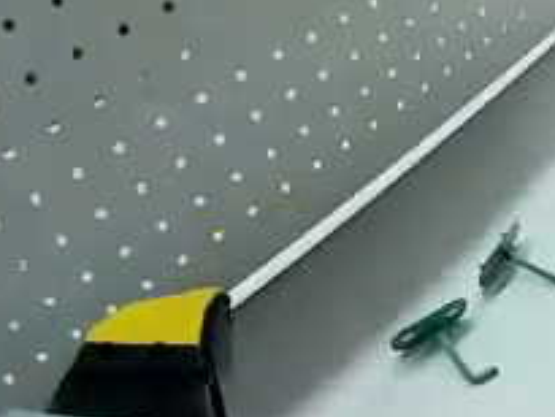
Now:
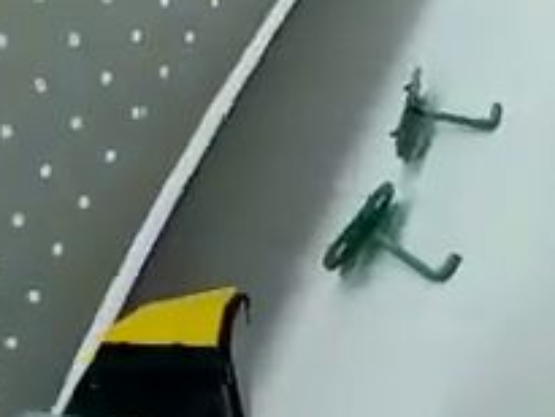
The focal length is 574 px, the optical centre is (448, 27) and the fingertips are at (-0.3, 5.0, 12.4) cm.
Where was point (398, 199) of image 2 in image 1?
[468, 316]
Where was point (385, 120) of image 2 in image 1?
[478, 254]
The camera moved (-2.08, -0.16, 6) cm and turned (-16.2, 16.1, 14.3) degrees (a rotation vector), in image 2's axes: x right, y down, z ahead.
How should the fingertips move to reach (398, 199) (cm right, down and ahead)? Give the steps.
Match in image 1: (468, 316)
Lens distortion: too large to triangulate
Depth by eye ≈ 24.0 cm
Right of the camera ≈ -2.2 cm
Down from the camera ≈ 7.4 cm
Offset = (right, down, depth) - fingertips = (-2.2, 7.4, 24.0) - (-0.3, 5.0, 12.4) = (-1.9, 2.4, 11.6) cm
Between the fingers? no
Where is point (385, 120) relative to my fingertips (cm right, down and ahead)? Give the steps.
Match in image 1: (478, 254)
Lens distortion: too large to triangulate
Depth by eye ≈ 27.3 cm
Right of the camera = (x - centre x) · depth / focal length = (385 - 448) · 27.3 / 574 = -3.0 cm
Down from the camera = (y - centre y) · depth / focal length = (120 - 27) · 27.3 / 574 = 4.4 cm
Offset = (right, down, depth) - fingertips = (-3.0, 4.4, 27.3) - (-0.3, 5.0, 12.4) = (-2.7, -0.6, 14.9) cm
Between the fingers? no
